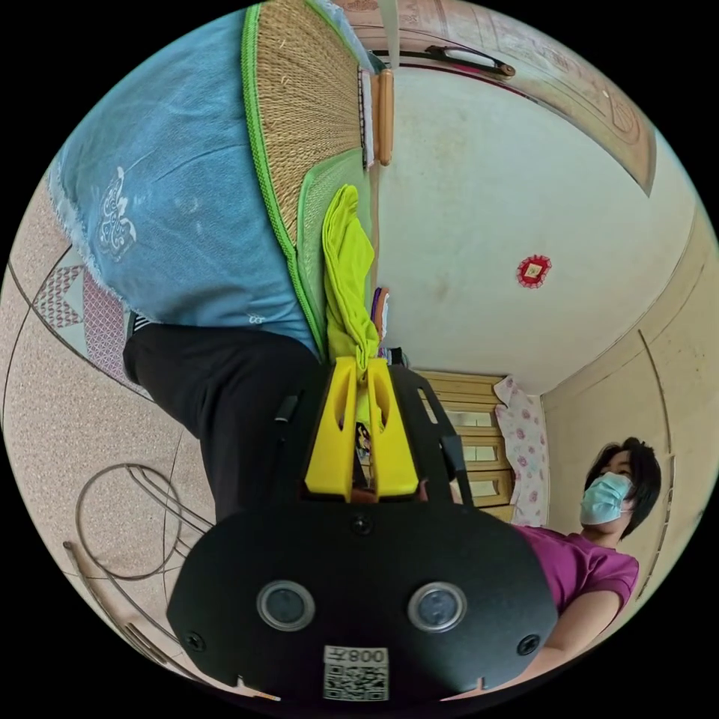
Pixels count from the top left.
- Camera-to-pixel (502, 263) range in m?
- Somewhere near 1.44 meters.
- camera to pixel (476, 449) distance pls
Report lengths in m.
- 2.54 meters or so.
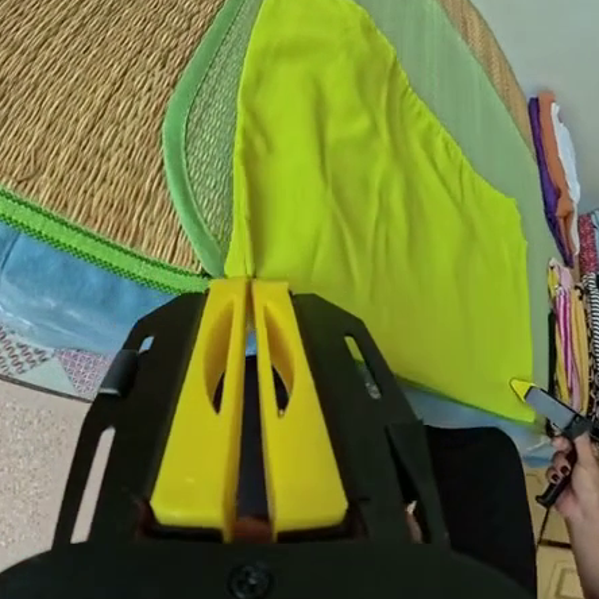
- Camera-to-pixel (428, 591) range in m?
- Somewhere near 0.05 meters.
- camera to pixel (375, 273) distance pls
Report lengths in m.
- 0.42 meters or so.
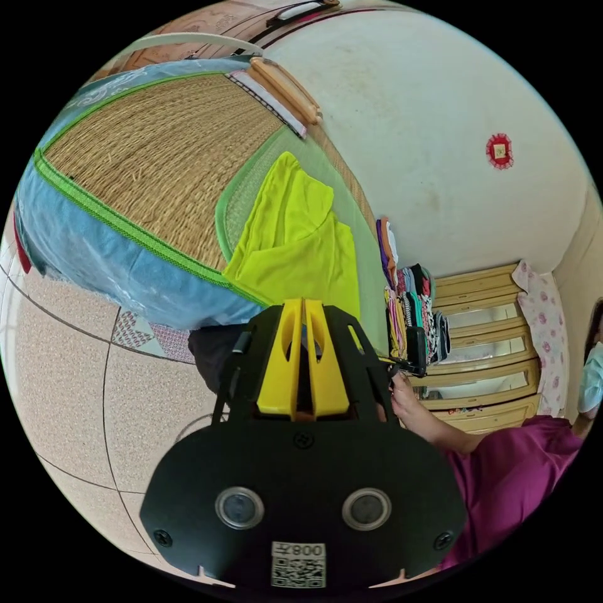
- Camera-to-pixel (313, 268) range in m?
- Somewhere near 0.43 meters.
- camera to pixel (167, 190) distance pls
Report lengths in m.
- 0.19 meters or so.
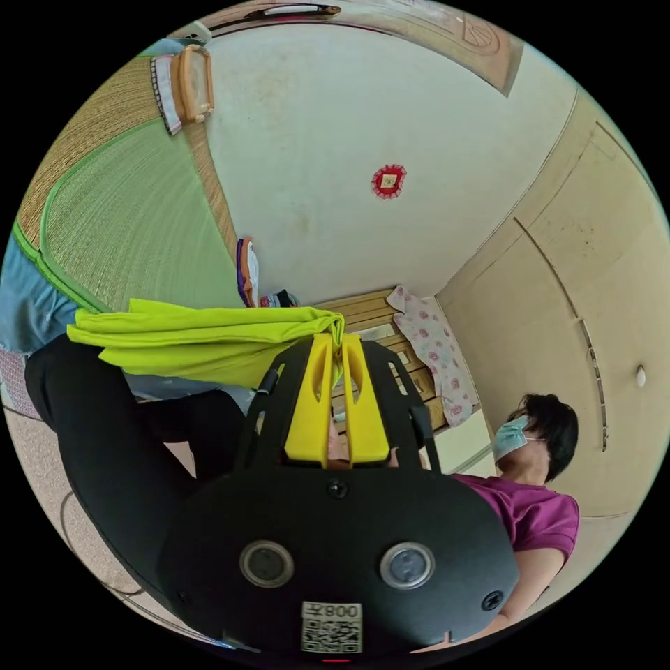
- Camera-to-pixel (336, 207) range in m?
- Somewhere near 1.59 meters.
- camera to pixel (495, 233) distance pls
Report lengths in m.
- 2.25 meters or so.
